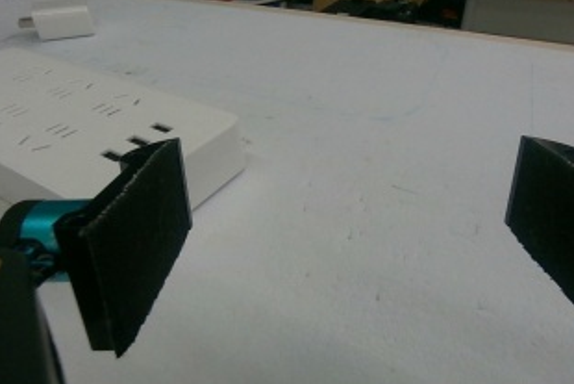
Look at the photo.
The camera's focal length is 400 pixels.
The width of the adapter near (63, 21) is 1.3 in.
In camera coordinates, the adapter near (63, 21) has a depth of 15.3 in.
